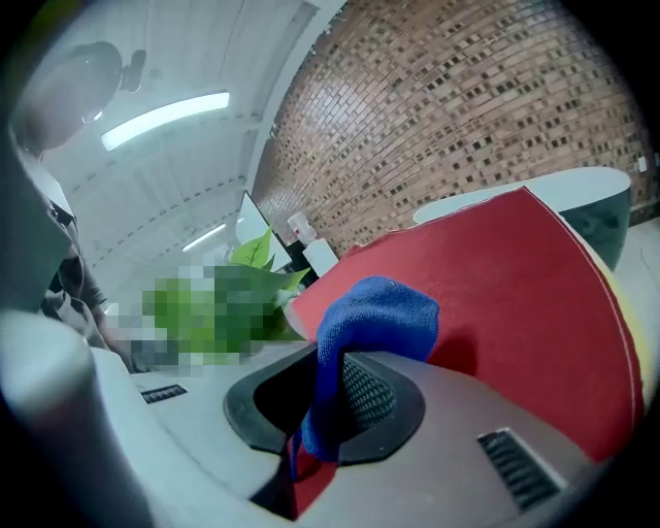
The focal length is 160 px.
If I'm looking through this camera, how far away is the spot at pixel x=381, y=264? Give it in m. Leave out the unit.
0.40
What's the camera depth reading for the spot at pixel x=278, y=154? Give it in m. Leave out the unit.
2.18
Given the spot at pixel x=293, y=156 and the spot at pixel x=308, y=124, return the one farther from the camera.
spot at pixel x=293, y=156
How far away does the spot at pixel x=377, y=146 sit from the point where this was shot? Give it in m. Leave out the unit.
1.24
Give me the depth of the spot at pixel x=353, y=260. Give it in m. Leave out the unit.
0.57
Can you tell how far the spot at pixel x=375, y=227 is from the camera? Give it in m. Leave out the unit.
1.81
